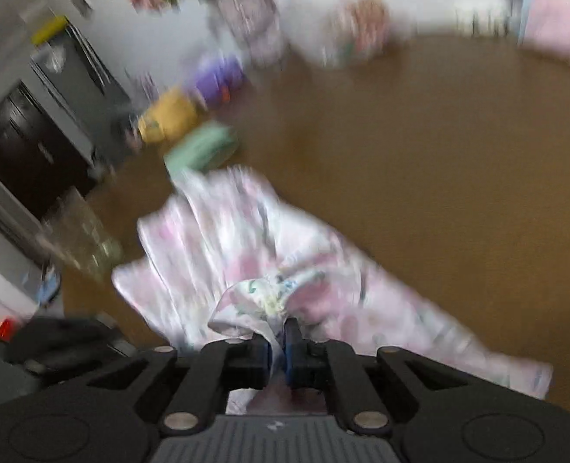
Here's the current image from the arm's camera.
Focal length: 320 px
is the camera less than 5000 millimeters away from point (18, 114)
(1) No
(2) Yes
(2)
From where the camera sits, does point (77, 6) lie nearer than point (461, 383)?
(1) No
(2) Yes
(1)
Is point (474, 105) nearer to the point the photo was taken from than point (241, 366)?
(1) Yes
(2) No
(2)
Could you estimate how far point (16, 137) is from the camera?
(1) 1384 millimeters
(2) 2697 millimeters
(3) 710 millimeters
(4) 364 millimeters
(2)
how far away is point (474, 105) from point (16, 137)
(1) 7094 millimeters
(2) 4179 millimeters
(2)
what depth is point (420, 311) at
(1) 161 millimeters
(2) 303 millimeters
(1)
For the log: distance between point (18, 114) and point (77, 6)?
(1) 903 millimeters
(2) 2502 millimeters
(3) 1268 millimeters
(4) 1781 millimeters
(4)
